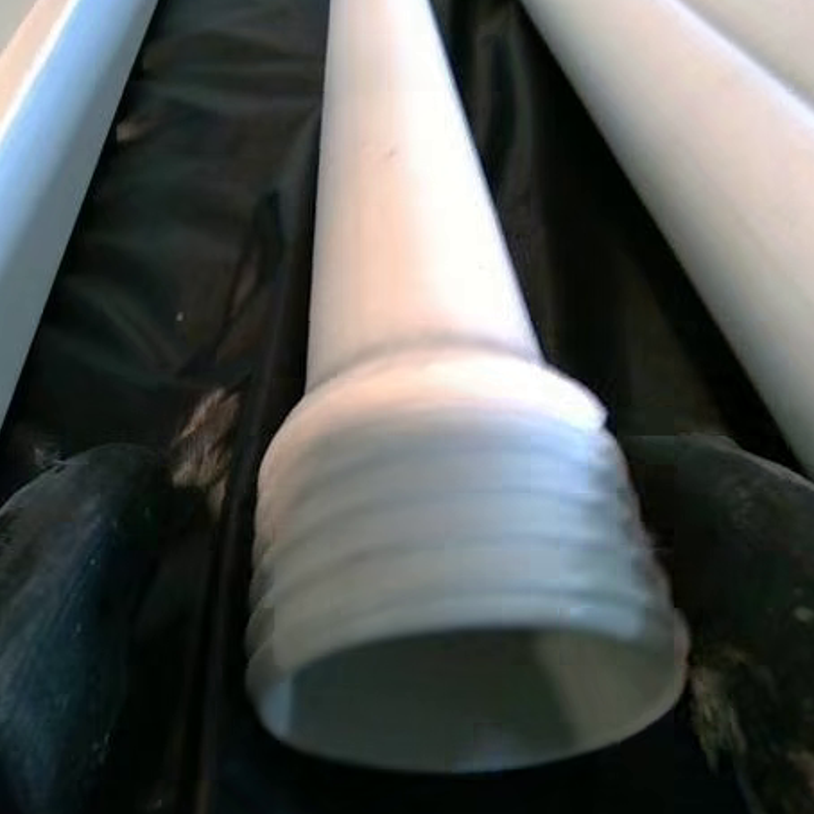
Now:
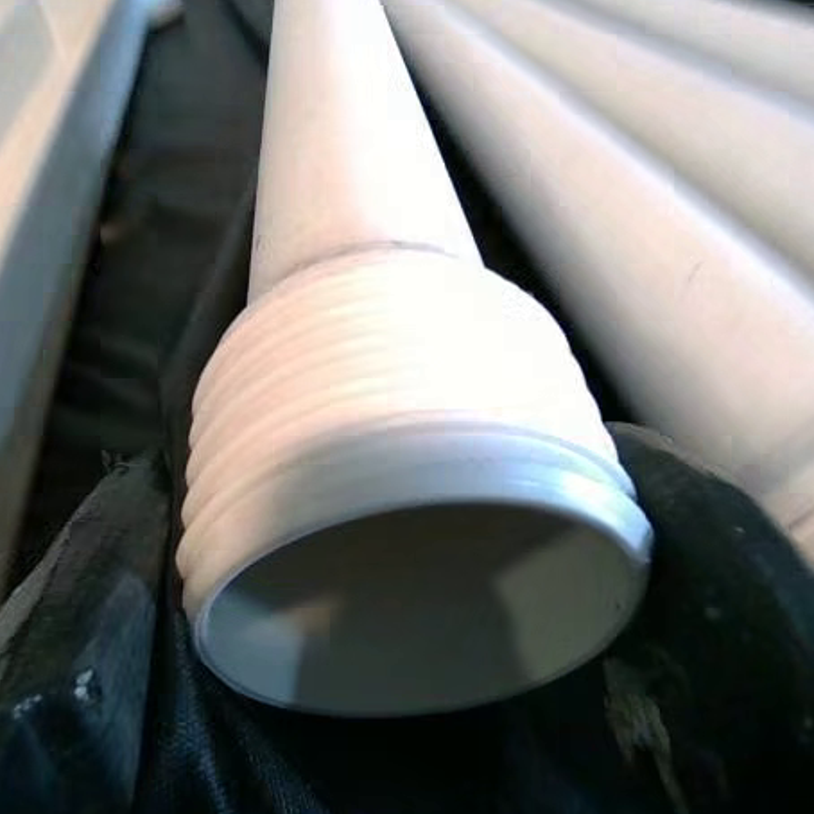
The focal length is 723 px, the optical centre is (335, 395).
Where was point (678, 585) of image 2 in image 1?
on the gripper
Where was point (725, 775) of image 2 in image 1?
on the gripper
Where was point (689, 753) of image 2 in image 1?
on the gripper
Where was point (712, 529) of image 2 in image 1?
on the gripper
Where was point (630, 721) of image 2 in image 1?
on the gripper
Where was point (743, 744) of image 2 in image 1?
on the gripper
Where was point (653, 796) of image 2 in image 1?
on the gripper
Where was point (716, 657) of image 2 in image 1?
on the gripper
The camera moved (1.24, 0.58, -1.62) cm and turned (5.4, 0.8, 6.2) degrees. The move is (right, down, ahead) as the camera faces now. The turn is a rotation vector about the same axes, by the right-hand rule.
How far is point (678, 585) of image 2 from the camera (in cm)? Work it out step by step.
In image 1: it moves with the camera, so can't triangulate
Depth ≈ 6.7 cm
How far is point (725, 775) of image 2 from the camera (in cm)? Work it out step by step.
In image 1: it moves with the camera, so can't triangulate
Depth ≈ 6.4 cm
